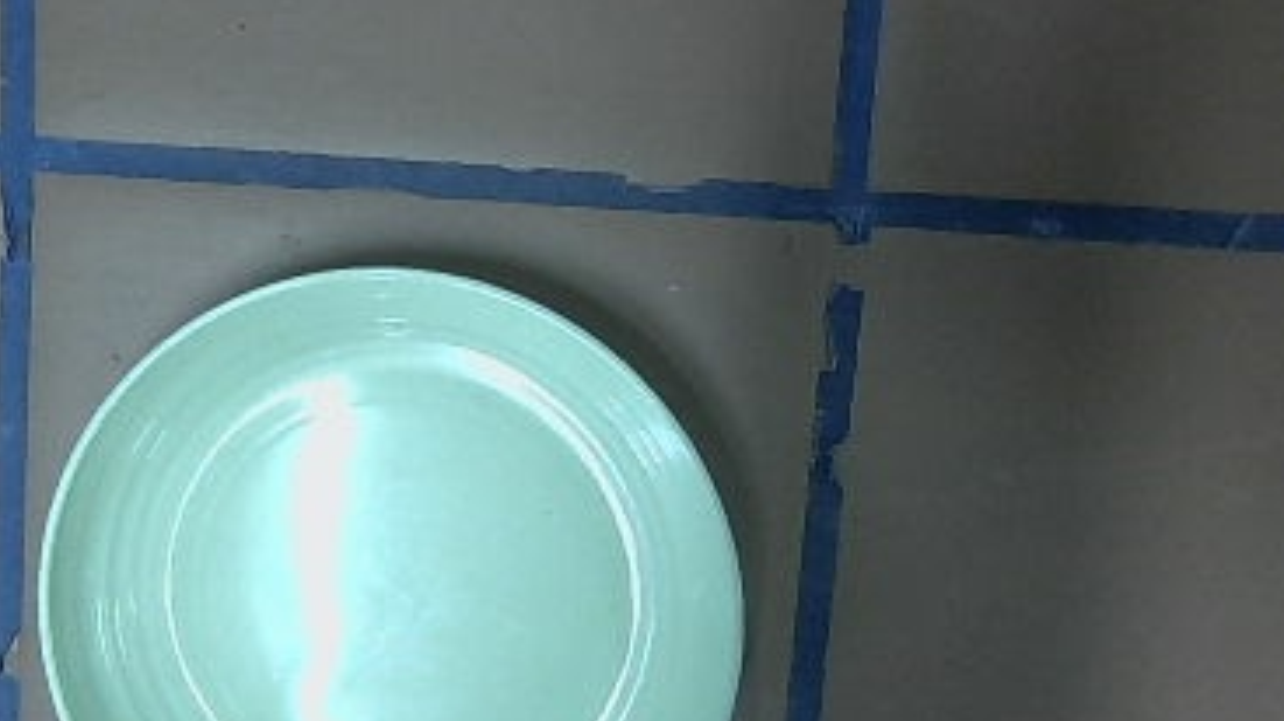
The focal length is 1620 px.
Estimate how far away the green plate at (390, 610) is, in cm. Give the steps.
Physical size ≈ 20.6 cm
Edge pixels: (40, 612), (743, 612)
Apparent size = 743 - 40 = 703 px
Distance = focal length × physical size / apparent size = 1620 × 20.6 / 703 = 47.5 cm
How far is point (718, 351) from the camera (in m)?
0.47
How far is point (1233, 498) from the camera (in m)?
0.46
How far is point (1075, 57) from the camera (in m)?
0.45
